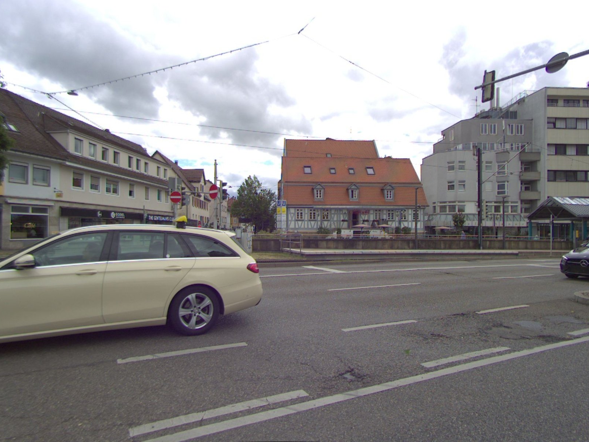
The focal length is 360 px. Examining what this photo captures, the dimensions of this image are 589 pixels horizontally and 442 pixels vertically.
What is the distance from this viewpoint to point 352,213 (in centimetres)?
4870

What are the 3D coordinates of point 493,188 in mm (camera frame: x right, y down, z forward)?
(30235, -4693, 56079)

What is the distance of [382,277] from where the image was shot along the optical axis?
35.2 ft

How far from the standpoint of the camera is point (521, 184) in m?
59.2

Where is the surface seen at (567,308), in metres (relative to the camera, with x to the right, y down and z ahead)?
(5.01, 1.54, 6.81)

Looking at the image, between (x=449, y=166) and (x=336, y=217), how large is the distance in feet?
84.4

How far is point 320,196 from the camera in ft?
152

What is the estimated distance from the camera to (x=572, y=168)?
190 ft

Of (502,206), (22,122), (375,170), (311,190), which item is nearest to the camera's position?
(22,122)

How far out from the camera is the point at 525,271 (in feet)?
41.2

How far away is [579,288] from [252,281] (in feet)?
24.4

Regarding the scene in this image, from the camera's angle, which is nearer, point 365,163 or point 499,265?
point 499,265

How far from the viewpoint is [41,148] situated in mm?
26832

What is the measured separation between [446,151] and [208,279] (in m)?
57.9

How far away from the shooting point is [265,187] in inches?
2366

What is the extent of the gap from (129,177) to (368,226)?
2776cm

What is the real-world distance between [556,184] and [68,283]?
66791mm

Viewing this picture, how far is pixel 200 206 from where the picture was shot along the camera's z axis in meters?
65.9

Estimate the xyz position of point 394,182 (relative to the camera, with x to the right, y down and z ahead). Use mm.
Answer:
(13151, -4855, 48430)

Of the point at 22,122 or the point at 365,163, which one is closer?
the point at 22,122

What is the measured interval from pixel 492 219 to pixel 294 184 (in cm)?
3064

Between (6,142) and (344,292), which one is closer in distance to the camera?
(344,292)

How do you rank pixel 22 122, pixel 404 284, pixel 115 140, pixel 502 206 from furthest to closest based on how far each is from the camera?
pixel 502 206
pixel 115 140
pixel 22 122
pixel 404 284
